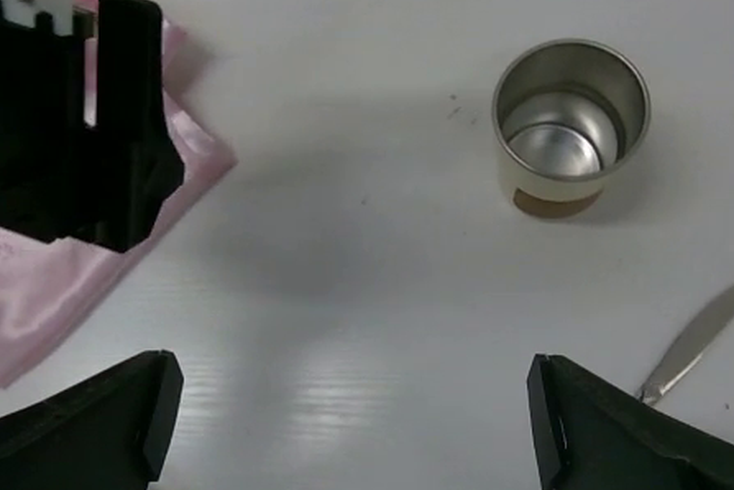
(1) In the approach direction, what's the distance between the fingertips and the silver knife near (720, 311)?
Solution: 14.7 cm.
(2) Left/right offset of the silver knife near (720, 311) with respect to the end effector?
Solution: Right: 20.3 cm.
